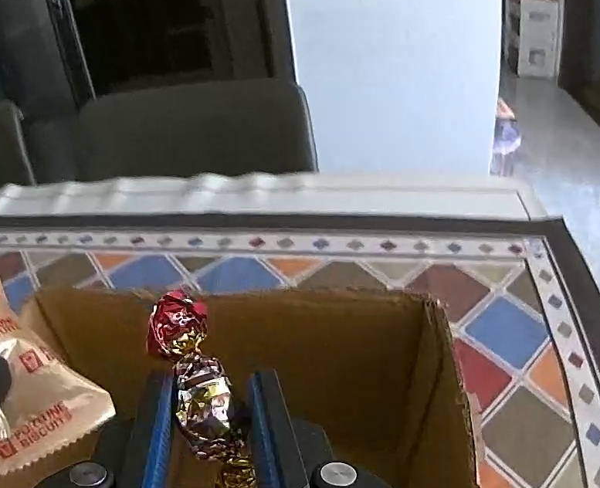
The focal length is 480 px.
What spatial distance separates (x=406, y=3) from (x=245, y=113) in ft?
2.523

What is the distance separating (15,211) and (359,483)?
0.709 meters

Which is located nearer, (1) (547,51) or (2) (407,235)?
(2) (407,235)

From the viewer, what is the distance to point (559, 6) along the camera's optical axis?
105.06 inches

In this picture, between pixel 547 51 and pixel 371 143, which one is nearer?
pixel 371 143

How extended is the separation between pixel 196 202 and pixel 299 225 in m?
0.145

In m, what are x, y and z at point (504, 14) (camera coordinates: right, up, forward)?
(1.640, 1.725, 3.117)

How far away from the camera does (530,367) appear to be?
36.5 cm

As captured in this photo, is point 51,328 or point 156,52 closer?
point 51,328

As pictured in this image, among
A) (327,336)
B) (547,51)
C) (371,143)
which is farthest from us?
(547,51)

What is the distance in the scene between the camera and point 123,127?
662 millimetres

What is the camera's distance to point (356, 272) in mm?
476

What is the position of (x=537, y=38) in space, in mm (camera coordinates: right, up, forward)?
(1749, 1429, 2861)

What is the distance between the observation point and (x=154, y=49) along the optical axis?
10.014 ft

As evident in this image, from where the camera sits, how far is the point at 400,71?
1.265 meters

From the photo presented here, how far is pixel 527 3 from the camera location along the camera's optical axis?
8.975 feet

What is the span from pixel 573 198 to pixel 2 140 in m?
2.091

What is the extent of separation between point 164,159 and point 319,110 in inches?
30.66

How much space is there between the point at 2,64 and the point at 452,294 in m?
1.749

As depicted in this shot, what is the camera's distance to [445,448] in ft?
0.649

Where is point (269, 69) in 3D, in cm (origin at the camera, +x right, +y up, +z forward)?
(-7.7, 52.5, 137.4)

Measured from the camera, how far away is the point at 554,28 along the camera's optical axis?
9.103ft

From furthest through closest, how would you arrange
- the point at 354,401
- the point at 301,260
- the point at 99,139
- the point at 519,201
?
the point at 99,139
the point at 519,201
the point at 301,260
the point at 354,401
